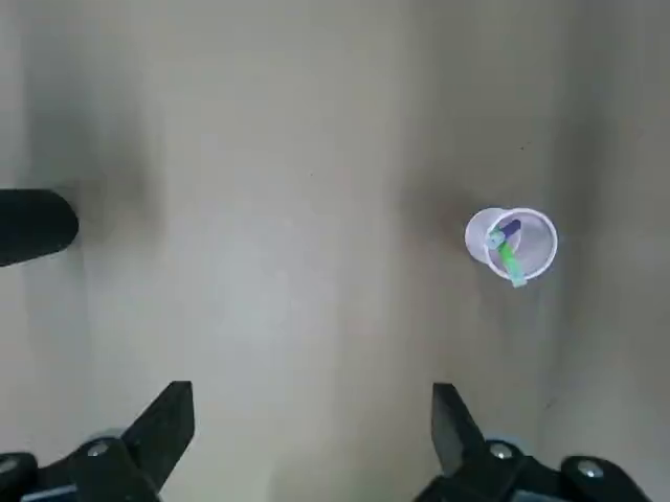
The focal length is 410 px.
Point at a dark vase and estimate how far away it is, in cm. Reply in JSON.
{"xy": [37, 224], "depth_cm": 50.3}
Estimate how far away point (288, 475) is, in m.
0.66
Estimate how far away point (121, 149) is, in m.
0.58
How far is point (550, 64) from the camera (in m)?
0.55
